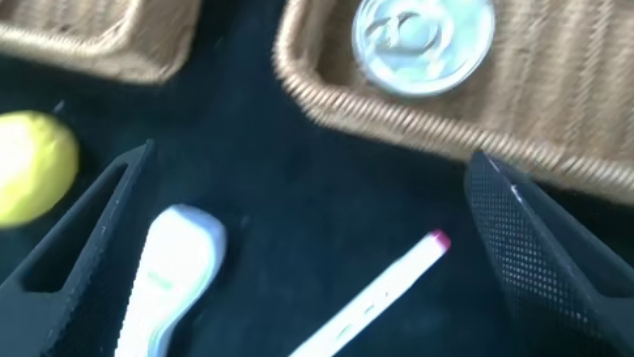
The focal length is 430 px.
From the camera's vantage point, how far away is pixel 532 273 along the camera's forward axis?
97 mm

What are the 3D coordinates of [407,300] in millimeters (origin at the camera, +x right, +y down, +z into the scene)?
(53, 72, 257)

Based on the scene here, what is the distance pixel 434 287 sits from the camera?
10.05 inches

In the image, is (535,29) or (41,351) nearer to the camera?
(41,351)

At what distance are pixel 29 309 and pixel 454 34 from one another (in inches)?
8.28

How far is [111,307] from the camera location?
0.089 metres

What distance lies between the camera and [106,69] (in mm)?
268

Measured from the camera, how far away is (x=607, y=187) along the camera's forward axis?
21.1 centimetres

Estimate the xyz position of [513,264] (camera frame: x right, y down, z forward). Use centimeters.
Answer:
(4.7, 2.1, 10.5)

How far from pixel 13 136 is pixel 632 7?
13.93 inches

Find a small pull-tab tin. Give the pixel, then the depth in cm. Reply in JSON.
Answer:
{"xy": [421, 29], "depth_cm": 21.9}

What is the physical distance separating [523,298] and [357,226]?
162 mm

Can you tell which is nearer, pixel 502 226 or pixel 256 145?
pixel 502 226

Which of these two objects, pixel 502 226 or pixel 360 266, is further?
pixel 360 266

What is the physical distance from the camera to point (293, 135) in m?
0.267

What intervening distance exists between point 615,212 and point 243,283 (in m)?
0.216

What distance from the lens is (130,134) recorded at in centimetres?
28.0

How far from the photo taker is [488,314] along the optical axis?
25.1cm
